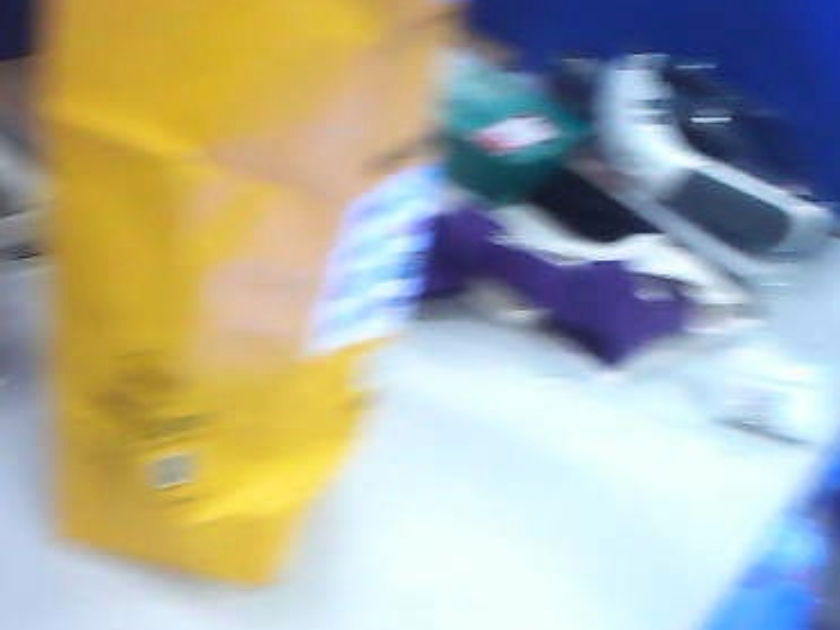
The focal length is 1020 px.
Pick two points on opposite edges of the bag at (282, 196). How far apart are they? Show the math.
True size ≈ 13.2 cm
Edges: (52, 192), (432, 200)
Apparent size = √((432 − 52)² + (200 − 192)²) = 380 px
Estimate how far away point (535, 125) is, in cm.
66.5
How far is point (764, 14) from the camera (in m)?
0.816
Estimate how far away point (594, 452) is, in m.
0.559
